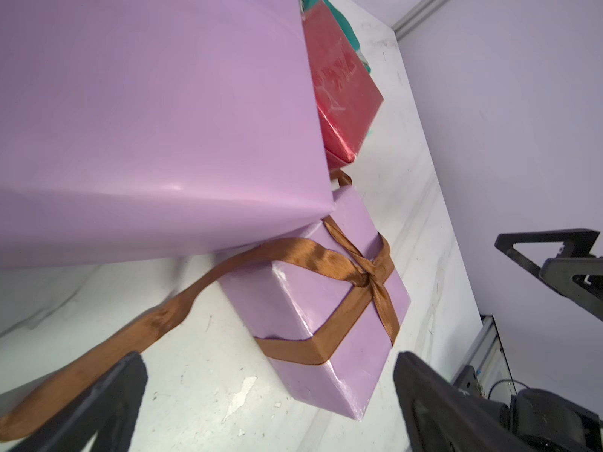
(1) Could you estimate how far point [395, 245] is from the camera?
(1) 44.3 cm (2) 94.8 cm (3) 20.7 cm (4) 9.7 cm
Solution: 1
(2) Could you estimate how far point [11, 35] is from the camera?
(1) 6.0 cm (2) 12.8 cm
Solution: 1
(3) Could you estimate how far point [319, 293] is from the camera?
(1) 37.2 cm (2) 19.2 cm
Solution: 2
(4) Could you estimate how far point [296, 288] is from the camera?
(1) 27.1 cm (2) 17.8 cm (3) 11.6 cm
Solution: 2
(5) Could you estimate how far point [205, 165] is from the camera?
(1) 5.3 cm (2) 9.0 cm (3) 15.2 cm
Solution: 2
(6) Could you estimate how far point [274, 100] is from the camera?
(1) 22.4 cm (2) 12.2 cm
Solution: 2
(7) How far do you reckon point [486, 36] is from point [205, 165]?
(1) 78.3 cm (2) 533.6 cm (3) 281.4 cm (4) 148.4 cm
Solution: 1
